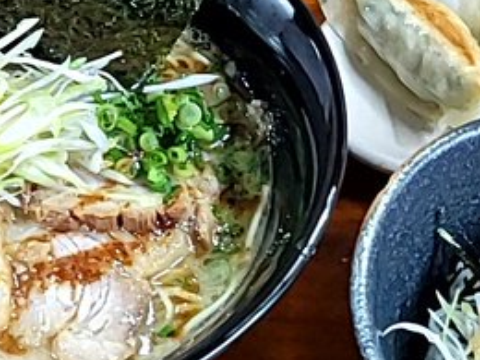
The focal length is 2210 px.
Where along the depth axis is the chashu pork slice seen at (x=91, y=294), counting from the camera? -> About 67.6 cm
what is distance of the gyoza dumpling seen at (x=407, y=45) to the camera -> About 72.8 cm
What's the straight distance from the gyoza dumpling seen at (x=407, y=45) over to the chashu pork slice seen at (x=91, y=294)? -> About 13.4 cm
